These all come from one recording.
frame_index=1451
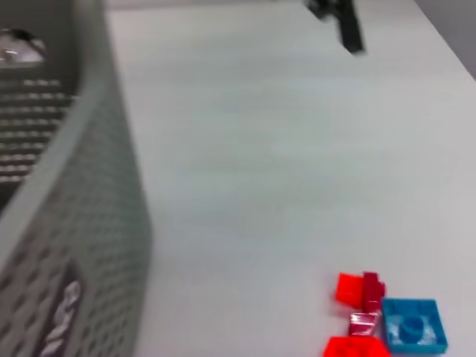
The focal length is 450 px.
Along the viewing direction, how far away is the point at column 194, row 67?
24.7 in.
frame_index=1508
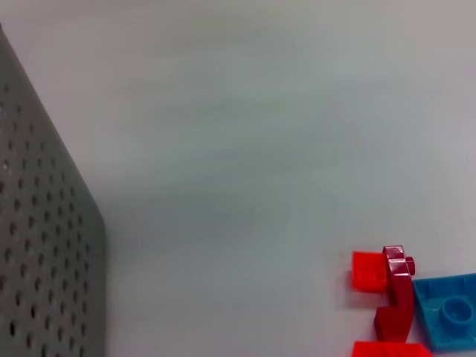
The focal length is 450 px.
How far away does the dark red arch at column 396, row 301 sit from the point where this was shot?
8.2 in.
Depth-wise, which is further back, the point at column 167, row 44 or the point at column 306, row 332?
The point at column 167, row 44.
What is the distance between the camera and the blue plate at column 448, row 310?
8.2 in.
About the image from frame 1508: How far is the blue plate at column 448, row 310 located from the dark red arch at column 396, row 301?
0.9 in.
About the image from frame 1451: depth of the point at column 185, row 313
11.9 in.
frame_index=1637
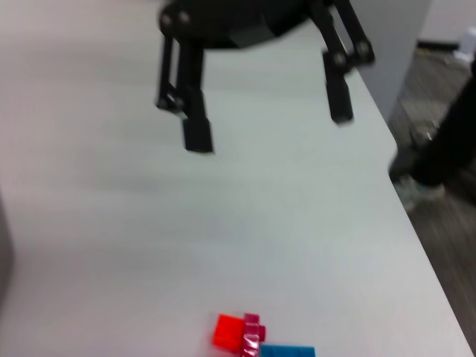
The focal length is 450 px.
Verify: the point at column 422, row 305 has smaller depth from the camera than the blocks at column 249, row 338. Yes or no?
No.
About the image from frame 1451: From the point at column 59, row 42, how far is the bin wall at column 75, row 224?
6.8 in.
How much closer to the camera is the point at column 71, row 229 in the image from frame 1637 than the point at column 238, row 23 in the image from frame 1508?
2.6 in.
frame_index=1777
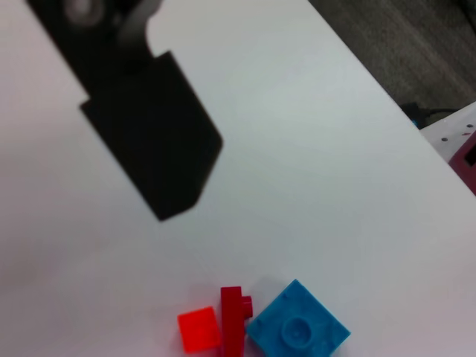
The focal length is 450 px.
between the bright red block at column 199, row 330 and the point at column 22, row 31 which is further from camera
The point at column 22, row 31.
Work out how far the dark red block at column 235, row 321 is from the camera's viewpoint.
7.5 in.
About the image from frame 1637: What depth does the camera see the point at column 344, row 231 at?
13.5 in.
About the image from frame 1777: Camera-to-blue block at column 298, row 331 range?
7.6 in.
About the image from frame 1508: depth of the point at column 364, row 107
12.1 in.
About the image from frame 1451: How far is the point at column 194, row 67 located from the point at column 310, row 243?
14.4 in.
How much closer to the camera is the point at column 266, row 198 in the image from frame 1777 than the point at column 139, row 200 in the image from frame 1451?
1.5 in.
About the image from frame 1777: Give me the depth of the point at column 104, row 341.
7.9 in.
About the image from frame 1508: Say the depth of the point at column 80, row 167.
12.1 in.
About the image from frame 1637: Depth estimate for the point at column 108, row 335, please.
10.5 in.
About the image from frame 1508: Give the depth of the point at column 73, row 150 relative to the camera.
12.6 in.
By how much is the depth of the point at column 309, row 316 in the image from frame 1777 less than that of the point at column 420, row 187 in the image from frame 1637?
50.2 in.
